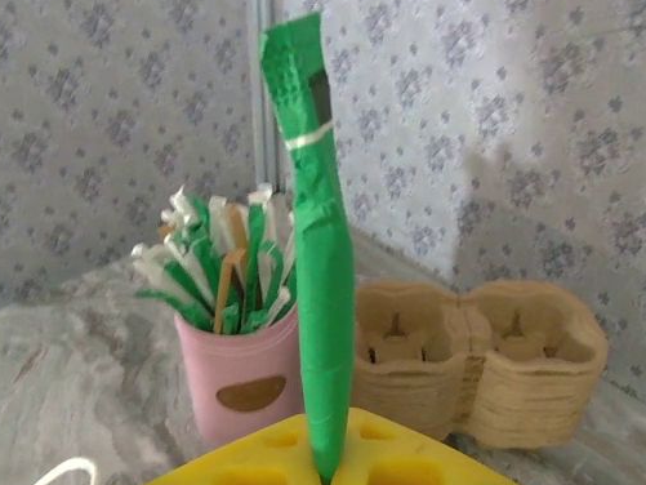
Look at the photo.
From the camera's point of view, which is nearer: the green wrapped straw at <315, 262> or the spot at pixel <96, 408>?

It looks like the green wrapped straw at <315, 262> is nearer.

Looking at this photo, what's the depth of the spot at pixel <19, 387>? Roughly is fine.

It's about 52cm away.

which is nearer, the spot at pixel <115, 168> or the spot at pixel <415, 319>

the spot at pixel <415, 319>

Which lies at the greater depth: the spot at pixel <324, 299> or the spot at pixel <584, 54>?

The spot at pixel <584, 54>, it's more distant.

